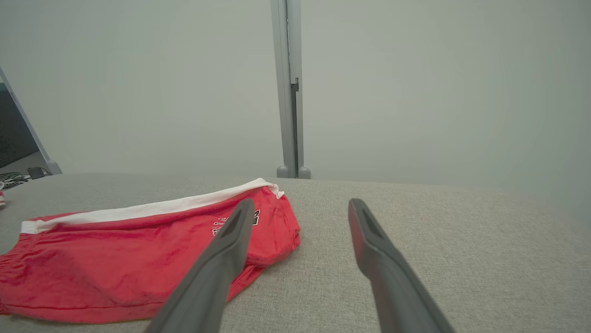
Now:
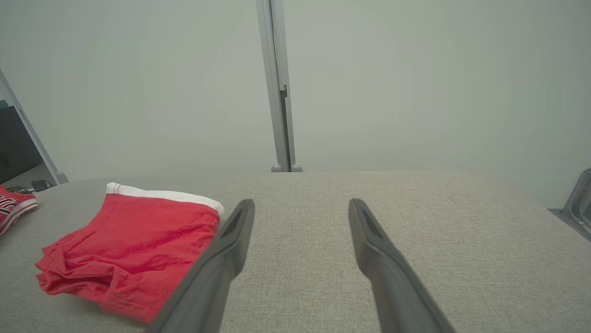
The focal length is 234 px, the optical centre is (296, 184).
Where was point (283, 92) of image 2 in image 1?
[294, 85]
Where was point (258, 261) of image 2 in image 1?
[253, 309]
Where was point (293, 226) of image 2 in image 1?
[301, 256]
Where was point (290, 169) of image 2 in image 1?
[297, 171]
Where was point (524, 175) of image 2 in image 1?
[558, 193]
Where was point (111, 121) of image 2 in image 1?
[106, 109]
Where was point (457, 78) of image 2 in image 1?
[495, 80]
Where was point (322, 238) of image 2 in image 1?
[340, 278]
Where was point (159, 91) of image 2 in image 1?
[158, 79]
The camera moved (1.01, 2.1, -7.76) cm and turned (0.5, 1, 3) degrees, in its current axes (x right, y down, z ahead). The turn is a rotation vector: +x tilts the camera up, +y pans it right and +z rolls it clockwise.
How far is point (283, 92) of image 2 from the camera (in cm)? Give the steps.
In image 1: (294, 85)
Lens distortion: small
With the camera's turn undone = (294, 85) rotated by (-0.5, -1, -3) degrees = (285, 88)
Shift in y = 88 - 92 = -4 px, too small to triangulate
Depth by eye ≈ 72.9 cm
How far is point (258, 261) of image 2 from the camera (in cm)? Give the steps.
In image 1: (253, 309)
Lens distortion: small
With the camera's turn undone = (253, 309) rotated by (-0.5, -1, -3) degrees = (255, 314)
Shift in y = 314 - 261 = 53 px
Pixels from centre = 314 - 184 = 130 px
Depth = (focal length · move down - pixels from centre · move ahead) / shift = (234 · 2.1 - 130 · (-7.76)) / 53 = (491.4 - (-1008.8)) / 53 = 1500.2 / 53 = 28.3 cm
